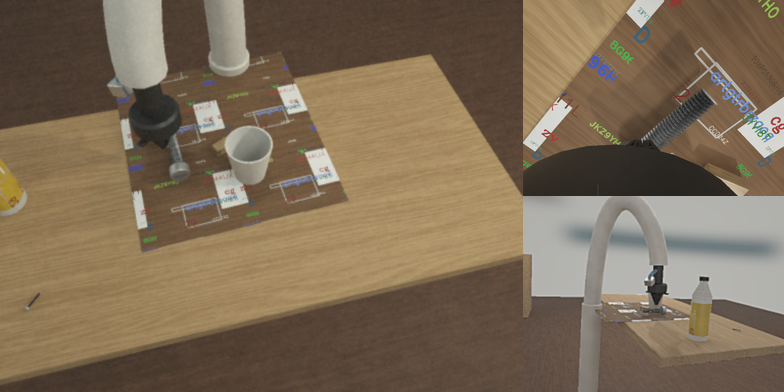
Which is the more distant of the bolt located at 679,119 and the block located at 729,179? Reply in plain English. Comparing the bolt located at 679,119 with the block located at 729,179, the object at greater depth is the block.
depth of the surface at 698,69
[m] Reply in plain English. The estimated depth of the surface at 698,69 from the camera is 0.136 metres.
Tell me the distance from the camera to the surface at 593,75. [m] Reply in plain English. From the viewpoint of this photo, the surface at 593,75 is 0.142 metres away.
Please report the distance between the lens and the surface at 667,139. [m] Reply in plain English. In this image, the depth of the surface at 667,139 is roughly 0.130 metres.
